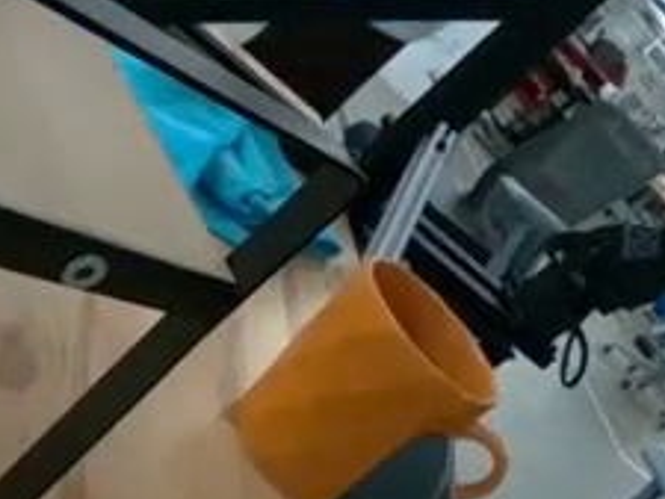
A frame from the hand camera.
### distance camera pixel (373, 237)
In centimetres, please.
~78.4 cm

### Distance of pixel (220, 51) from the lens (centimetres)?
~79.4 cm

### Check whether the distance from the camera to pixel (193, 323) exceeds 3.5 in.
Yes

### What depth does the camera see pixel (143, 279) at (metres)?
~0.181 m

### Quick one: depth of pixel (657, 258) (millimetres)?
~899 mm

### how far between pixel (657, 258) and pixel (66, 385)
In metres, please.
~0.657 m

